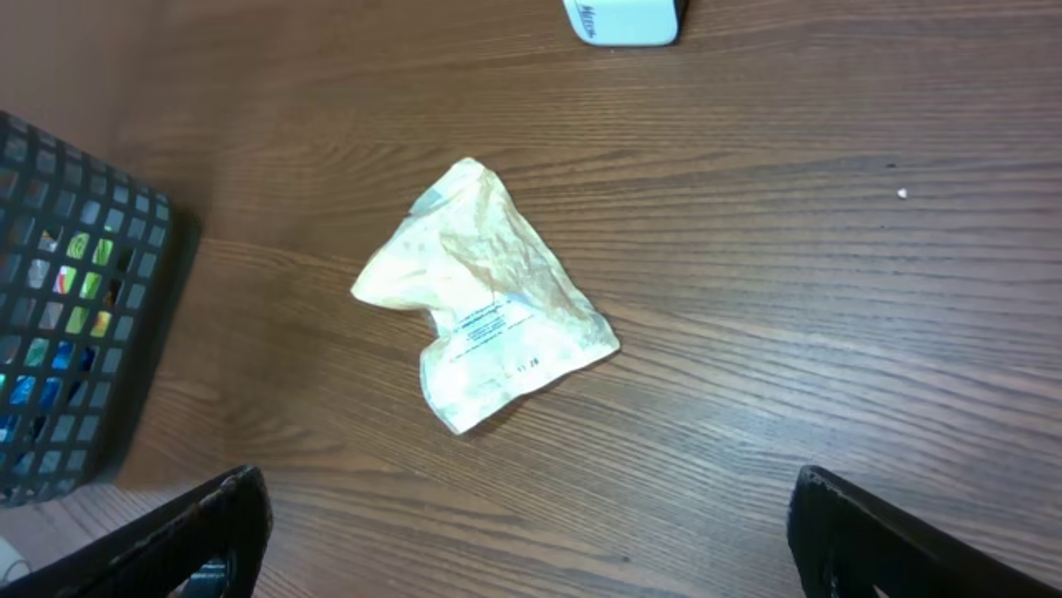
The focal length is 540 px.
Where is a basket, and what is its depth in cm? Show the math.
Pixel: (97, 254)
Edges: (99, 160), (99, 475)
Size in pixels = 475 - 160 = 315 px
Real size ≈ 33.3 cm
Distance from the camera = focal length × real size / size in pixels = 540 × 33.3 / 315 = 57.1 cm
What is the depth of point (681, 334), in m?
0.360
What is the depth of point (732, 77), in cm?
39.0
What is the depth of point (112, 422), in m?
0.576
